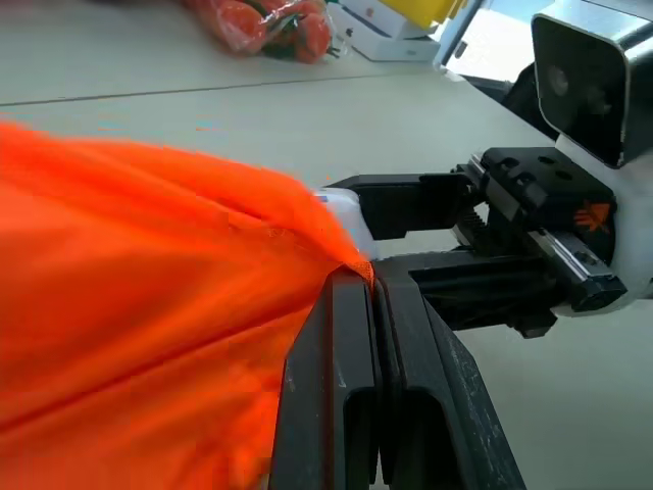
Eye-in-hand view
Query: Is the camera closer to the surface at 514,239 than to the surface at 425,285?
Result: no
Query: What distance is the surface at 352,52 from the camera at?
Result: roughly 511mm
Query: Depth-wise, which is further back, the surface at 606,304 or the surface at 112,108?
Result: the surface at 112,108
